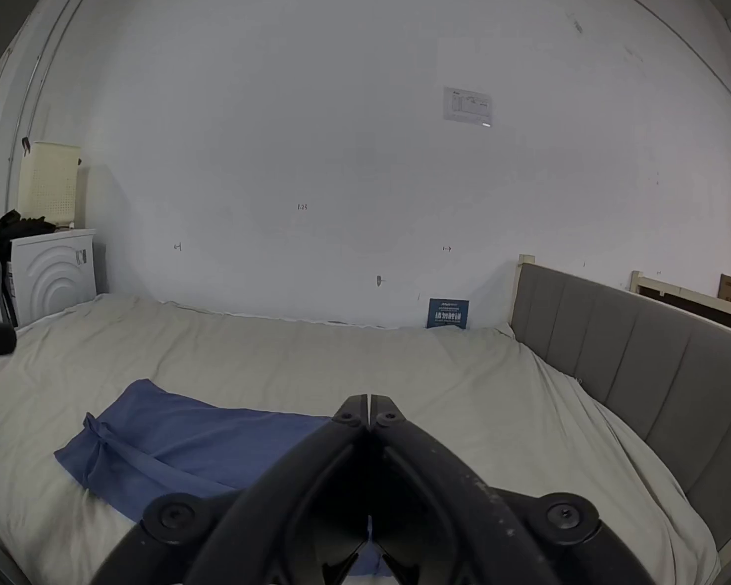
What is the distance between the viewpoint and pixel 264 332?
0.967 meters

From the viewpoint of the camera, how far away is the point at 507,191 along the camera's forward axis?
3.492 feet

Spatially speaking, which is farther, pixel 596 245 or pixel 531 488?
pixel 596 245

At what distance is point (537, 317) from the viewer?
86.7cm

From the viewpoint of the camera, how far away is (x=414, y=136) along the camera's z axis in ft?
3.389

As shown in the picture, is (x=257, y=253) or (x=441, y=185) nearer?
(x=441, y=185)

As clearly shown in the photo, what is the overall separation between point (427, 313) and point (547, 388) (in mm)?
643

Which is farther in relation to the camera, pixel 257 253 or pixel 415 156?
pixel 257 253

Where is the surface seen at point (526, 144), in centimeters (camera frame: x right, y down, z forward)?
(72.4, -65.8, 100.7)

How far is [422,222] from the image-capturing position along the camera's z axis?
1113mm

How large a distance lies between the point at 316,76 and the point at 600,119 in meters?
1.458

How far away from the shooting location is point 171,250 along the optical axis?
46.39 inches

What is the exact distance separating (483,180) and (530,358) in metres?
0.744

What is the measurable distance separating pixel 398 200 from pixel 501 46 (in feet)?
3.203

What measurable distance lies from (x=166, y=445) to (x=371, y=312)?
0.930 m

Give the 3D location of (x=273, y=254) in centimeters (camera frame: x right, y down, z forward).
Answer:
(-39.9, -15.9, 116.3)

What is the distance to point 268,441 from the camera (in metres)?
0.444

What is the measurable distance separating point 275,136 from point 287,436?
3.690ft

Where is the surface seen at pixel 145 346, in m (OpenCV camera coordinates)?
(-0.681, 0.178, 0.691)

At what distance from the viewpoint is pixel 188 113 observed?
1.018 metres

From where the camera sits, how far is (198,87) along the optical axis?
0.984 meters
